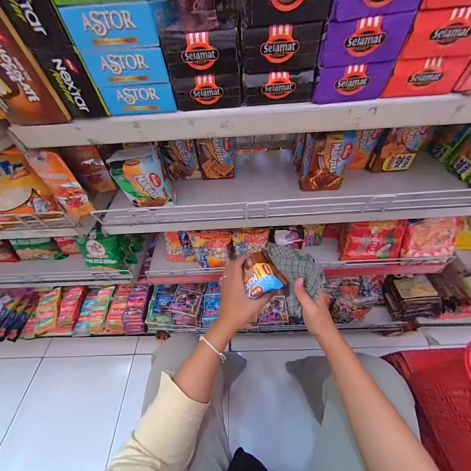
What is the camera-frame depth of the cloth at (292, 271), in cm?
36.6
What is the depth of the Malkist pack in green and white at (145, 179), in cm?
38.9
